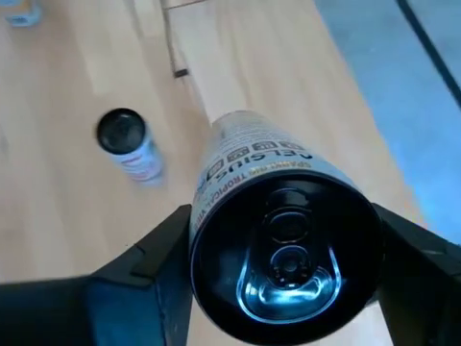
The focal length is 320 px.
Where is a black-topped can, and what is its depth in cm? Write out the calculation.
Pixel: (123, 134)
Edge pixels: (116, 162), (150, 133)
Apparent size = √((150 − 116)² + (162 − 133)²) = 45 px
Physical size ≈ 4.8 cm
Distance = focal length × physical size / apparent size = 320 × 4.8 / 45 = 34.1 cm
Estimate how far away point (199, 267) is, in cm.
8.4
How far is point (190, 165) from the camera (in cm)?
49.6
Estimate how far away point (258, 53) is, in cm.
39.7
